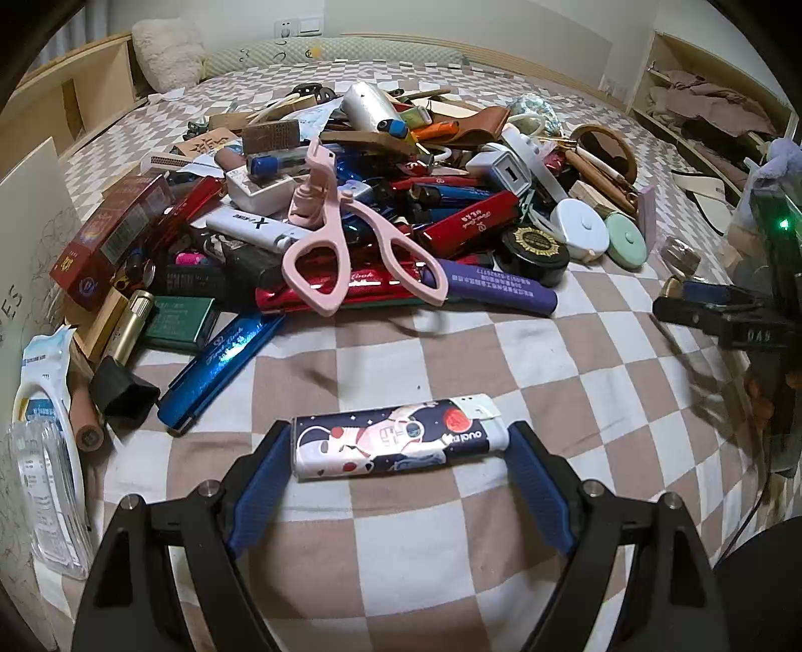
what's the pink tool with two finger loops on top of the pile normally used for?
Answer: curling eyelashes
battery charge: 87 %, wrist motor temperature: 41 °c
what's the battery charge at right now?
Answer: 87 %
Is the astronaut-print lighter at pixel (399, 437)'s width bigger than 0.05 m? (yes/no)
Answer: No
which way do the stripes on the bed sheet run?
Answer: it's not striped, it's checked
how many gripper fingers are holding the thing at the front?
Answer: there are two fingers holding it.
